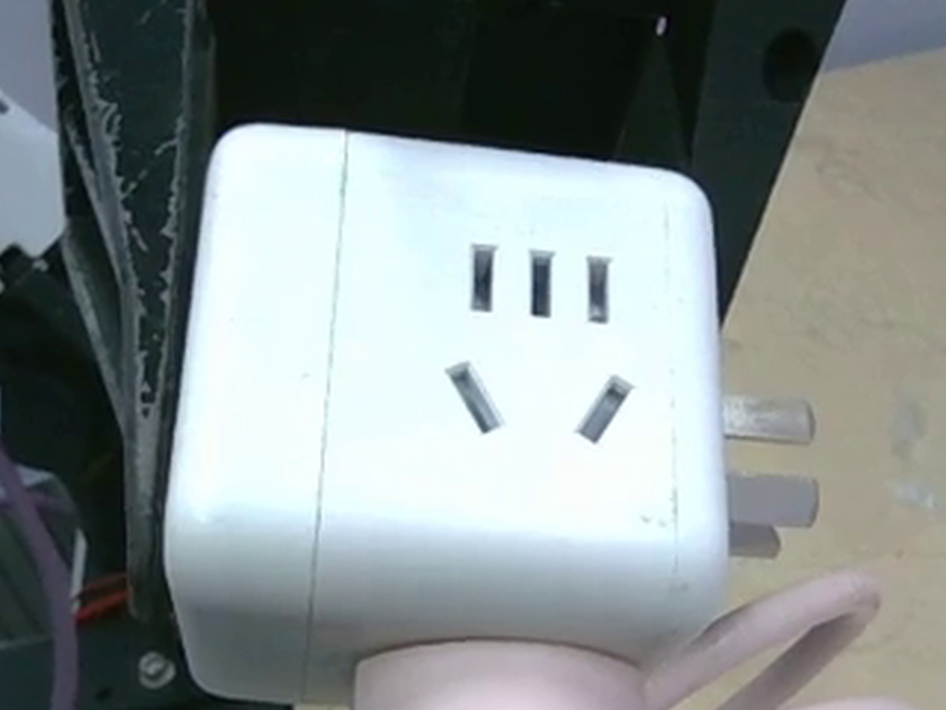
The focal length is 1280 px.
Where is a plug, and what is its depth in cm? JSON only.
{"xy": [449, 408], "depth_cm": 13.1}
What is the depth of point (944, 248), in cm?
59.7
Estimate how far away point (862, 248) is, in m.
0.607
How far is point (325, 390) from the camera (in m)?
0.129
